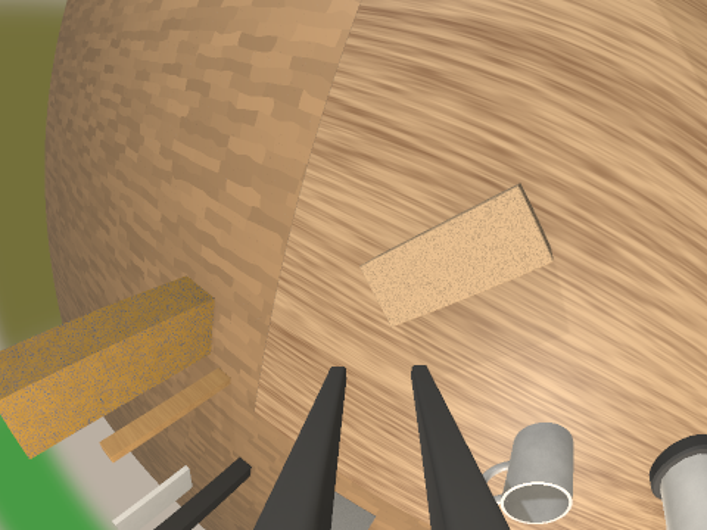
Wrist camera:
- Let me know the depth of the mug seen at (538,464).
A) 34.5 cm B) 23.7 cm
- B
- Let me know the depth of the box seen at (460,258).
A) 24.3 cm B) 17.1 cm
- A
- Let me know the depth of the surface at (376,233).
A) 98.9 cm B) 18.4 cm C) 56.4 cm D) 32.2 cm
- D
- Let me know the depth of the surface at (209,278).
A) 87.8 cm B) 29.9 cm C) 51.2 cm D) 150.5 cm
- D
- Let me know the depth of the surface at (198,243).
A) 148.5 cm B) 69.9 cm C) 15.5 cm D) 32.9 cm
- A
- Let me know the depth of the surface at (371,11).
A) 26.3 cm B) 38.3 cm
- A
